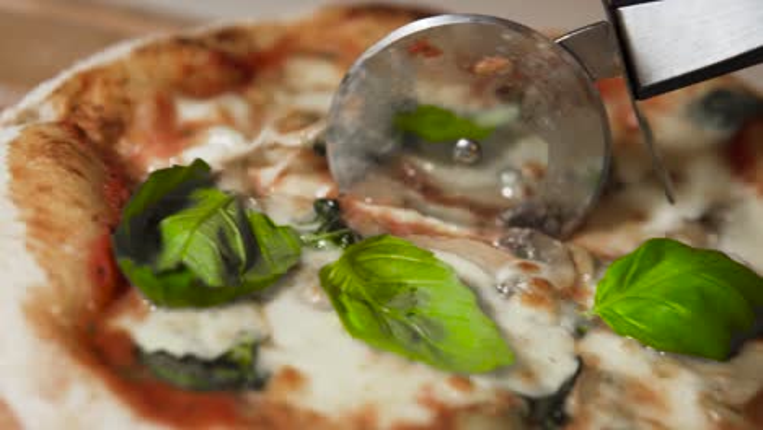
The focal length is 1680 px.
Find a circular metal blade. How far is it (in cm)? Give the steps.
Location: (470, 126)
Edges: (333, 103), (607, 149)
Apparent span = √((607 - 333)² + (149 - 103)²) = 278 px
True span ≈ 6.8 cm
Distance from the camera = focal length · true span / apparent span = 1680 · 6.8 / 278 = 41.1 cm
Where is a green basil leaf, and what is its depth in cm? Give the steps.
Location: (413, 307)
Edges: (333, 263), (511, 362)
Apparent span = √((511 - 333)² + (362 - 263)²) = 204 px
True span ≈ 4.4 cm
Distance from the camera = focal length · true span / apparent span = 1680 · 4.4 / 204 = 36.2 cm
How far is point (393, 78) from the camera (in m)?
0.407
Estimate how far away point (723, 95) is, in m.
0.463
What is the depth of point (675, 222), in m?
0.426
